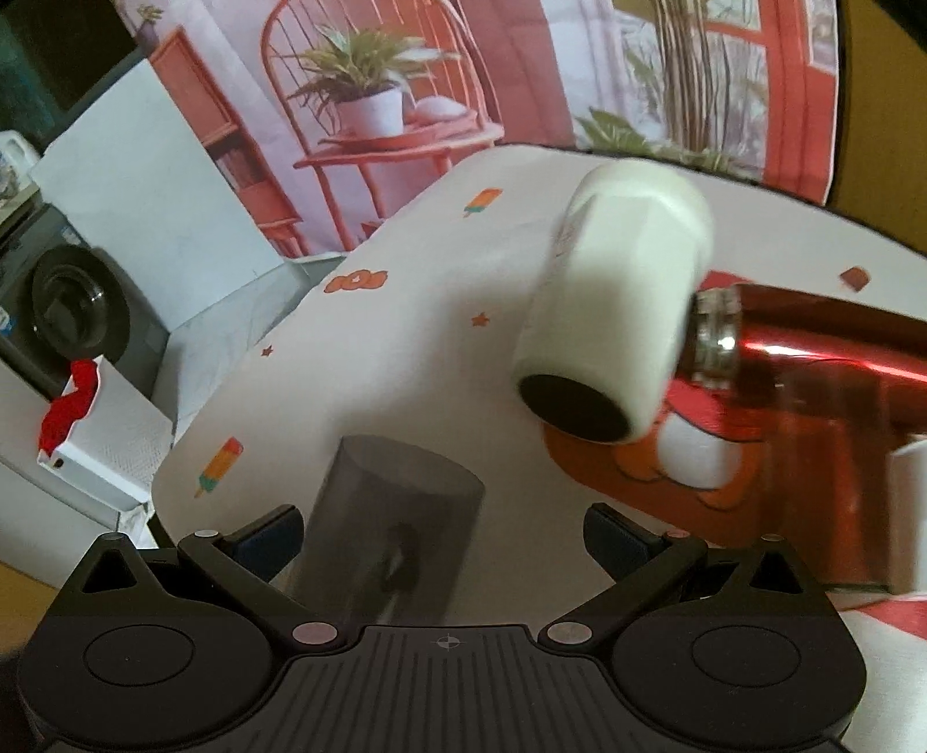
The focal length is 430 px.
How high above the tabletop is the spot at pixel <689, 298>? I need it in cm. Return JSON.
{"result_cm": 5.0}
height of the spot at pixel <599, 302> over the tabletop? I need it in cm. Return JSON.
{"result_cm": 7.0}
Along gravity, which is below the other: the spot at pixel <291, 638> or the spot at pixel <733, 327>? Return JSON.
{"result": "spot at pixel <733, 327>"}
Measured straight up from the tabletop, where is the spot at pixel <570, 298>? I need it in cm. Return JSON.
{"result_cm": 6.9}
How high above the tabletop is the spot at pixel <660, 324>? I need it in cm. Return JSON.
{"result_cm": 5.8}
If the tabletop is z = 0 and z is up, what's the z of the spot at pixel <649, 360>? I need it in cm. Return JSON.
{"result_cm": 5.5}
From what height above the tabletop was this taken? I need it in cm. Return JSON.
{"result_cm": 19.7}
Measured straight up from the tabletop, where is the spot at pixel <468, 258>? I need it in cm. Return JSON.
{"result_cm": 0.0}
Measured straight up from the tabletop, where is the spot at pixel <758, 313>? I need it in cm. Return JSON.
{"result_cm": 5.7}
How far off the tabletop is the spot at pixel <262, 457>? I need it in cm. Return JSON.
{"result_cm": 0.0}
